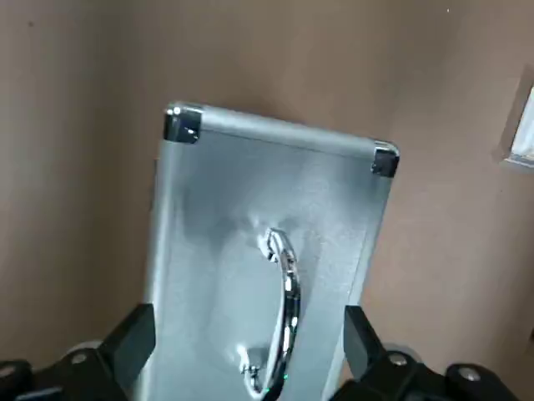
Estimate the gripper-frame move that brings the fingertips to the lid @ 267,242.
Right 0.7 centimetres, then up 2.1 centimetres, then forward 5.1 centimetres

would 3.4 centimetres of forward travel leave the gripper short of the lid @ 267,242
Yes

